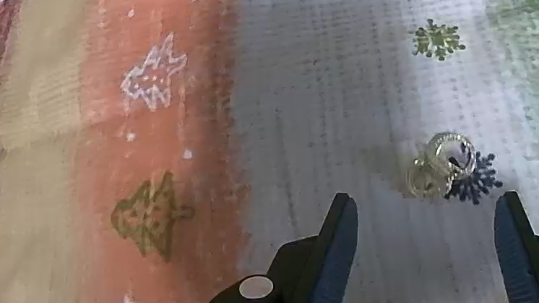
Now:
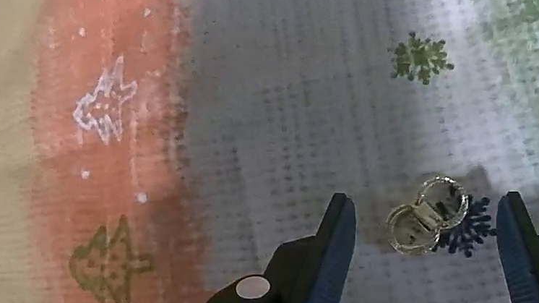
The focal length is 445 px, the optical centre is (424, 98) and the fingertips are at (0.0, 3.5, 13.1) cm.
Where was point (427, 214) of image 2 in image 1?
[442, 165]
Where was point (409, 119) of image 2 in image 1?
[427, 88]
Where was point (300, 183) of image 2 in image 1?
[333, 138]
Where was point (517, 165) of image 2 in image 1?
[518, 127]
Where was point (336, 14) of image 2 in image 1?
[366, 3]
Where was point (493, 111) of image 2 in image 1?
[498, 81]
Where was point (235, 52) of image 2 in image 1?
[278, 31]
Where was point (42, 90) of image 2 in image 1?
[90, 62]
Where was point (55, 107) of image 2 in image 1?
[103, 78]
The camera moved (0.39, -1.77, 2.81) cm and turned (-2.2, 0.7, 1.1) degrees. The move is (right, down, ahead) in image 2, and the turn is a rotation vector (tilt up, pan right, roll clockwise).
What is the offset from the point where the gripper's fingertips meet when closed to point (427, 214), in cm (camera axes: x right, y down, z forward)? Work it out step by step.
Same point in image 1: (442, 165)
Lens distortion: small
With the camera's turn undone = (442, 165) rotated by (2.2, -0.7, -1.1) degrees = (438, 147)
Disparity in y = 147 − 214 = -67 px
Pixels from centre = 147 − 98 = 49 px
Depth = (focal length × move down − pixels from centre × move ahead) ÷ disparity = (445 × (-1.77) − 49 × 2.81) ÷ (-67) = (-787.65 − 137.69) ÷ (-67) = -925.34 ÷ (-67) = 13.8 cm
Right of the camera = (x − centre x) × depth ÷ focal length = (427 − 424) × 13.8 ÷ 445 = 0.1 cm
Down from the camera = (y − centre y) × depth ÷ focal length = (214 − 98) × 13.8 ÷ 445 = 3.6 cm
Offset = (right, down, depth) − fingertips = (0.1, 3.6, 13.8) − (0.0, 3.5, 13.1) = (0.1, 0.1, 0.7) cm
Would closing now pinch that exact spot? maybe
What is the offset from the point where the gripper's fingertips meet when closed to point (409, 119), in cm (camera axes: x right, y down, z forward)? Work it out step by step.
Same point in image 1: (427, 88)
Lens distortion: small
With the camera's turn undone = (427, 88) rotated by (2.2, -0.7, -1.1) degrees = (421, 71)
Disparity in y = 71 − 119 = -48 px
Pixels from centre = 71 − 98 = -27 px
Depth = (focal length × move down − pixels from centre × move ahead) ÷ disparity = (445 × (-1.77) − (-27) × 2.81) ÷ (-48) = (-787.65 − (-75.87)) ÷ (-48) = -711.78 ÷ (-48) = 14.8 cm
Right of the camera = (x − centre x) × depth ÷ focal length = (409 − 424) × 14.8 ÷ 445 = -0.5 cm
Down from the camera = (y − centre y) × depth ÷ focal length = (119 − 98) × 14.8 ÷ 445 = 0.7 cm
Offset = (right, down, depth) − fingertips = (-0.5, 0.7, 14.8) − (0.0, 3.5, 13.1) = (-0.5, -2.8, 1.7) cm
Would closing now pinch that exact spot? no
